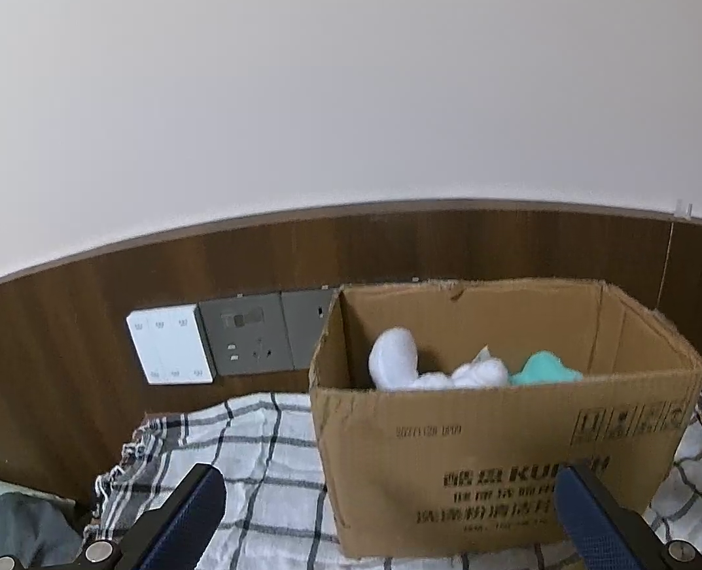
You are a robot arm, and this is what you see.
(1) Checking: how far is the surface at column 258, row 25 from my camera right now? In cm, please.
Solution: About 32.6 centimetres
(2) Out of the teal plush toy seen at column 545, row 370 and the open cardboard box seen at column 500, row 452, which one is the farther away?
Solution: The teal plush toy
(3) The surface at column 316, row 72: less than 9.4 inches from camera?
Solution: No
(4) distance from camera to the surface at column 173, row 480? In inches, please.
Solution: About 12.7 inches
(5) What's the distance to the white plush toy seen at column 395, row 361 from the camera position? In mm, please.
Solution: About 261 millimetres
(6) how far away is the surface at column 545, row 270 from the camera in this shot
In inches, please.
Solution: About 14.1 inches
